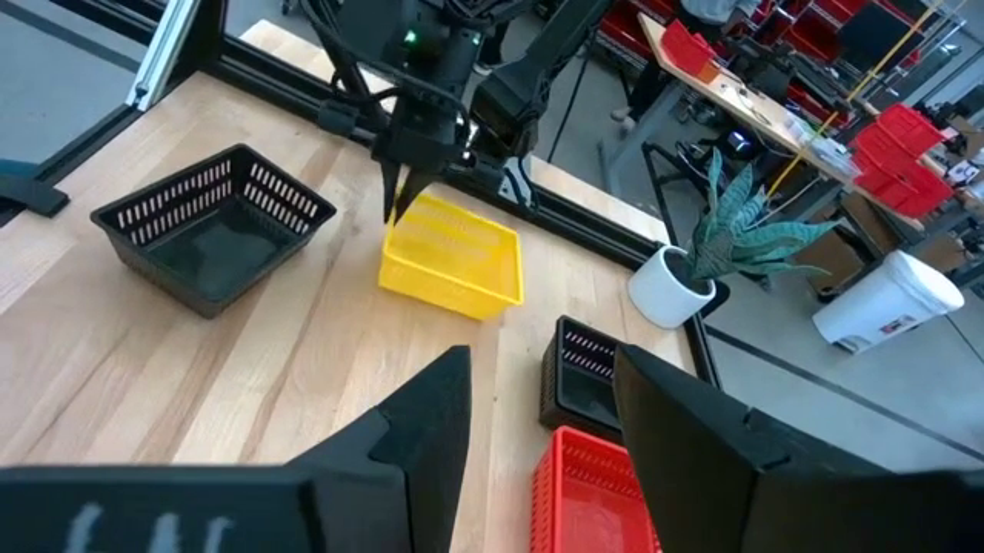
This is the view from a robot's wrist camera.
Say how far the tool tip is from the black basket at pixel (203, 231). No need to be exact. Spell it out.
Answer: four hundred thirty-six millimetres
